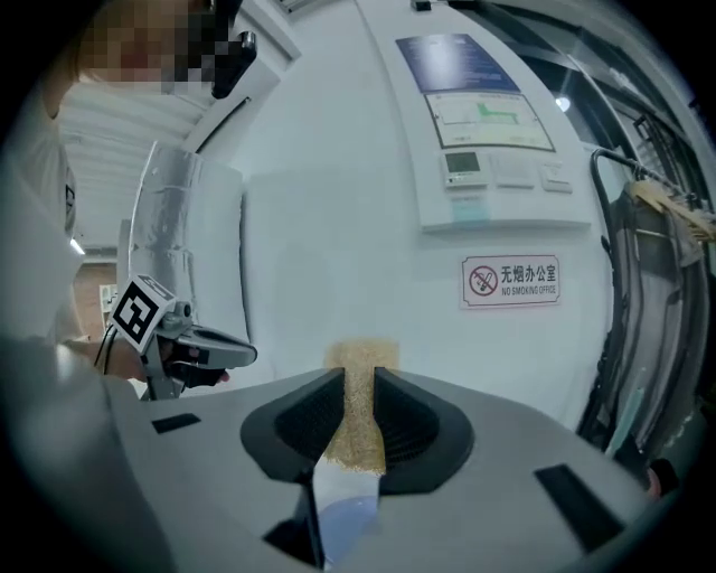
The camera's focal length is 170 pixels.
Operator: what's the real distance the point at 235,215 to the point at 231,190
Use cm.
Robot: approx. 9.4 centimetres
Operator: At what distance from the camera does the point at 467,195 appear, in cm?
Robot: approx. 27.5 centimetres
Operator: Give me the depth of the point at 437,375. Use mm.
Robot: approx. 349 millimetres
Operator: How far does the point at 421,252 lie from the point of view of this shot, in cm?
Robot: approx. 36.1 centimetres
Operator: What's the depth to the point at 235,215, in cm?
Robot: approx. 49.8 centimetres
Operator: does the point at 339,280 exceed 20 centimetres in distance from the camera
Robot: yes
